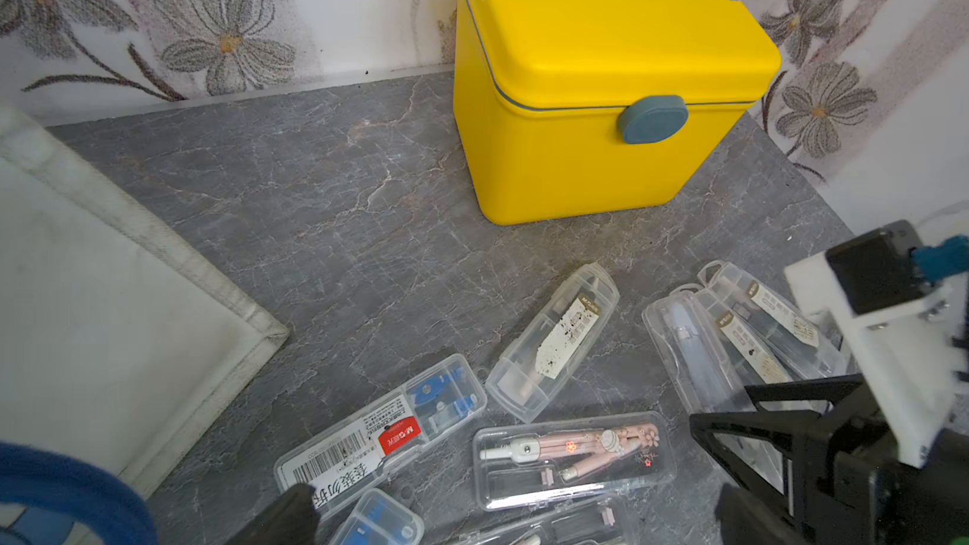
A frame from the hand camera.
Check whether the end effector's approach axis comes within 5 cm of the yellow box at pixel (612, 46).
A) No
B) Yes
A
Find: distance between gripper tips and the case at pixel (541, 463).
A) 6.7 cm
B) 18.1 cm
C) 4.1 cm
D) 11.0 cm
B
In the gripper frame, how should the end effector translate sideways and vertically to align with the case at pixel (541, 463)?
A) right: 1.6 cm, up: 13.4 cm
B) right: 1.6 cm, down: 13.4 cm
B
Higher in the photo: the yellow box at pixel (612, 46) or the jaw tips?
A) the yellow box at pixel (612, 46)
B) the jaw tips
A
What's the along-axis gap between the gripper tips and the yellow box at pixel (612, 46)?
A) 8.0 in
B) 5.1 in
A
